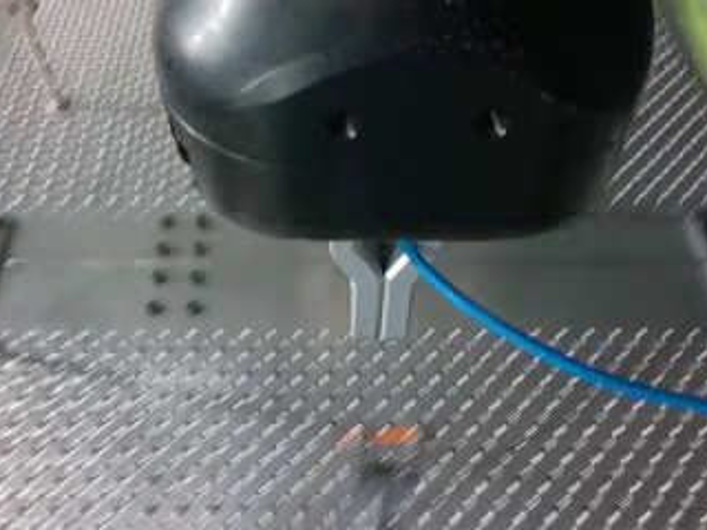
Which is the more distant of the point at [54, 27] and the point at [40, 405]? The point at [54, 27]
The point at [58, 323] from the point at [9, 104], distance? 10.9 inches
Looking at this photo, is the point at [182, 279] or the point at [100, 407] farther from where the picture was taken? The point at [182, 279]
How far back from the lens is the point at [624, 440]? 18.0 inches
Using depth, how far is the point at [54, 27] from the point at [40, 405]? 18.3 inches
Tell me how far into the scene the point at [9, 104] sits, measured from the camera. 25.8 inches
